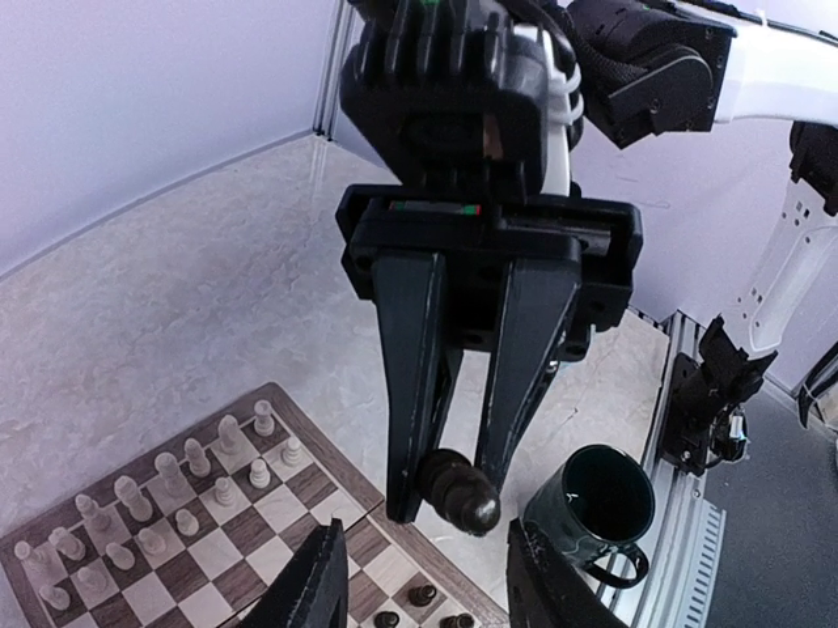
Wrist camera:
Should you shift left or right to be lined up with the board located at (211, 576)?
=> Left
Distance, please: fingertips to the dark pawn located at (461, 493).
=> ~1.4 centimeters
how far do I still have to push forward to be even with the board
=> ~9.4 centimeters
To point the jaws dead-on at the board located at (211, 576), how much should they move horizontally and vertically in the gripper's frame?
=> Left: 14.5 centimeters, then down: 19.1 centimeters
